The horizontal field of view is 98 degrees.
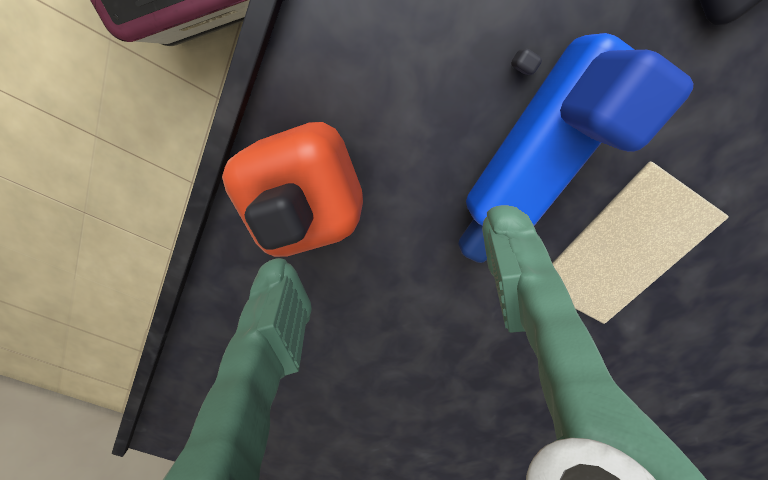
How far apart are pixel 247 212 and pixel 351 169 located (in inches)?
3.94

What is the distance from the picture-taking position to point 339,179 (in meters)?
0.243

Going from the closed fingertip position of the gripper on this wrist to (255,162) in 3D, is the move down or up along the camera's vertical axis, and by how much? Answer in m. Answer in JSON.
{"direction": "up", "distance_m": 0.064}

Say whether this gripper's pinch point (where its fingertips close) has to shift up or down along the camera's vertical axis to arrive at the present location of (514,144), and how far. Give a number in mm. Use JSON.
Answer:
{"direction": "up", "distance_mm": 87}

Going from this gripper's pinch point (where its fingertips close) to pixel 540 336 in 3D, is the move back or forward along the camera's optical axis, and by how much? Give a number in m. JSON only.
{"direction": "back", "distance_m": 0.060}

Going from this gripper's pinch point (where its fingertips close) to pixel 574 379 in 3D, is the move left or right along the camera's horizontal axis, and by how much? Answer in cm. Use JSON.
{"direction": "right", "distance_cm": 3.3}

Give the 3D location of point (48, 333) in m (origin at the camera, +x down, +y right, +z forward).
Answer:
(0.405, -1.452, 1.443)

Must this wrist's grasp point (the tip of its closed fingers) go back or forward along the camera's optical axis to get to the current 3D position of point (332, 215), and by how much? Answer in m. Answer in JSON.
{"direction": "forward", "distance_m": 0.111}

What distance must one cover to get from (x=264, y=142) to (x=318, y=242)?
84 millimetres

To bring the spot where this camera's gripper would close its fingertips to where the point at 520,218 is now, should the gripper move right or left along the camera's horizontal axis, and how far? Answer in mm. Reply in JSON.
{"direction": "right", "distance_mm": 44}

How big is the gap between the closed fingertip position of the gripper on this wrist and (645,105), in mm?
185

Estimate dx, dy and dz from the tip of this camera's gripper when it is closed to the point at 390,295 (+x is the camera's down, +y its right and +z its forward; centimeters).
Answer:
(5.3, 0.5, 24.8)

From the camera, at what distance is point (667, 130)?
0.962 feet

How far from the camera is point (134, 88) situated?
977 mm

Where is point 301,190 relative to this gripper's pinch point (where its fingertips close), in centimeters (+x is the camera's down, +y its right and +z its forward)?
(-4.5, -6.1, 9.9)

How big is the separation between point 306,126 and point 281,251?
99 millimetres

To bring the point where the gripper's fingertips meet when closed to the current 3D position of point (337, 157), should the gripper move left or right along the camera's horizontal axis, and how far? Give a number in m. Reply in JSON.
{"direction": "left", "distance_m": 0.037}

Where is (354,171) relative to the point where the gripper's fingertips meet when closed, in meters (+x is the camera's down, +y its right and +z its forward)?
(-0.070, -0.028, 0.155)

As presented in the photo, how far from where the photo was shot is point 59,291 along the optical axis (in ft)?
4.379

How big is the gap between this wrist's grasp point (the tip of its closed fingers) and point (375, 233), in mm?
212
